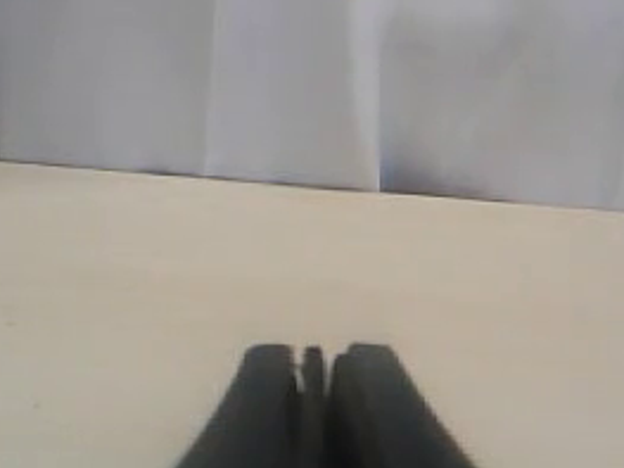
Can you tell how far the spot at [416, 153] is from the camera? I need it in millimetres. A rough figure will do. Just the number.
Answer: 709
Out of the spot at [402, 200] and the spot at [314, 300], which one is the farther away?
Answer: spot at [402, 200]
What is the true 3D distance from the spot at [183, 412] to the spot at [390, 74]? I need it in millimetres. A rough figure will do. Just the number.
Answer: 269
